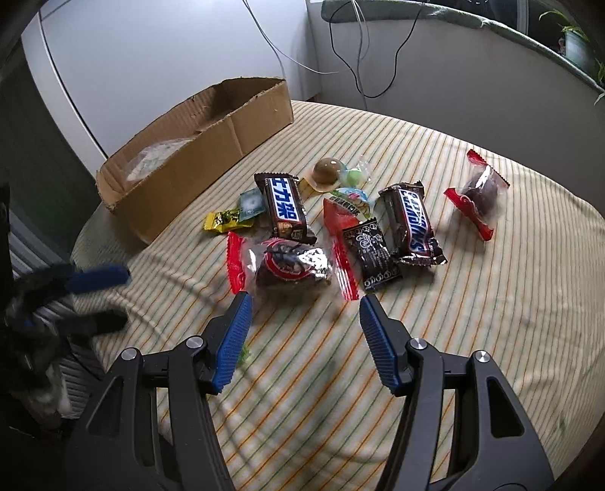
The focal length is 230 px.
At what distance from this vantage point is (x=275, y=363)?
130mm

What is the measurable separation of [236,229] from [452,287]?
181 mm

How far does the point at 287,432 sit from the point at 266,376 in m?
0.040

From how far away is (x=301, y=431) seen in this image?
4.03 inches

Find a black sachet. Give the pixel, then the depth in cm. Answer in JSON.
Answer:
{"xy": [371, 253], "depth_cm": 15.8}

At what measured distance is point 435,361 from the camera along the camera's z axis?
0.064 metres

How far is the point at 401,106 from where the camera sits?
53.2 centimetres

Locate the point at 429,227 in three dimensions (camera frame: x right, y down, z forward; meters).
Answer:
(0.091, -0.008, 0.152)

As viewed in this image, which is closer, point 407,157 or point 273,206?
point 273,206

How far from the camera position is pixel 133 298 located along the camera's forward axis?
0.171 m

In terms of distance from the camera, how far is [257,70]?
443mm

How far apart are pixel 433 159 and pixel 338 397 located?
238 millimetres

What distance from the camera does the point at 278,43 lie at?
0.435 metres

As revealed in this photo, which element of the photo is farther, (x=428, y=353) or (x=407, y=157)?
(x=407, y=157)

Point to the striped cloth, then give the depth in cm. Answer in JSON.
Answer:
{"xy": [473, 340], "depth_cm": 11.6}

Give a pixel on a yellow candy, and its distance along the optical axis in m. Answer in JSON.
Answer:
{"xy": [225, 221], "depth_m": 0.196}

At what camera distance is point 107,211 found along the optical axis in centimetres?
26.3

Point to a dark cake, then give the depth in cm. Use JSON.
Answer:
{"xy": [284, 264], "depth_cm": 13.4}

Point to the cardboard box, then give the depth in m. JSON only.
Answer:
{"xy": [212, 151], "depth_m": 0.217}

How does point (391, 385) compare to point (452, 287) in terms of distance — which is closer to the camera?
point (391, 385)

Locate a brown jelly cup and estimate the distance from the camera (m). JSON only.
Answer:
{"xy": [327, 172], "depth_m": 0.207}

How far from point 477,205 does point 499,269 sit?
5.5cm

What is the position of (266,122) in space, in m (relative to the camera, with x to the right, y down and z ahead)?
(-0.046, -0.141, 0.257)
